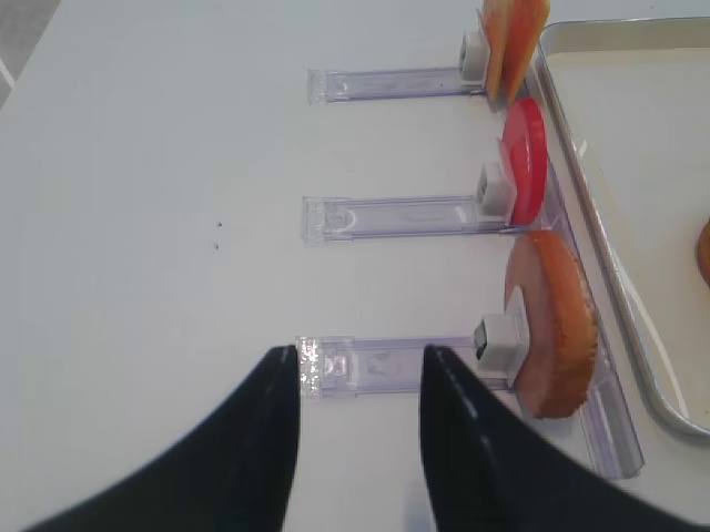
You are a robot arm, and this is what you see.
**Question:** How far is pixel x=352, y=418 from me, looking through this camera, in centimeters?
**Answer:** 31.4 cm

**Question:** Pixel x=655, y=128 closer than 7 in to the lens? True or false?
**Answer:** False

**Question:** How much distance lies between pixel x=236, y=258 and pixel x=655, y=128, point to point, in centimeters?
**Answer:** 33.8 cm

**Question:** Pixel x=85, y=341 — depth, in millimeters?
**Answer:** 351 mm

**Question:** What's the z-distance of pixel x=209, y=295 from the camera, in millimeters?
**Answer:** 367 mm

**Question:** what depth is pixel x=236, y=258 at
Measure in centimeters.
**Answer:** 38.3 cm

